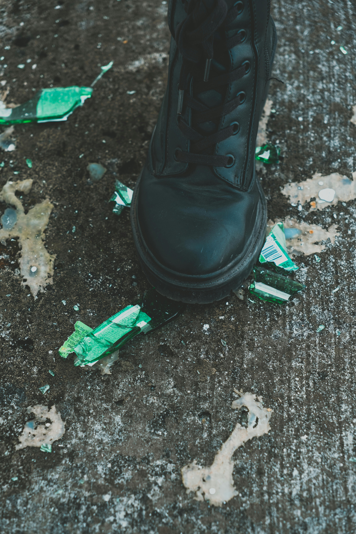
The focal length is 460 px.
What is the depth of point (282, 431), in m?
0.322
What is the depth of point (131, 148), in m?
0.445
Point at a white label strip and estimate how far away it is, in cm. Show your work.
Pixel: (271, 291)
Edge pixels: (254, 283), (288, 298)
Apparent span = √((288 − 254)² + (298 − 283)²) = 37 px
True span ≈ 2.9 cm
Depth = focal length × true span ÷ apparent span = 460 × 2.9 ÷ 37 = 36.1 cm
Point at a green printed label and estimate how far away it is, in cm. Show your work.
Pixel: (277, 249)
Edge pixels: (272, 228), (286, 270)
Apparent span = √((286 − 272)² + (270 − 228)²) = 44 px
True span ≈ 3.7 cm
Depth = focal length × true span ÷ apparent span = 460 × 3.7 ÷ 44 = 38.7 cm
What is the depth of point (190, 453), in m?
0.316
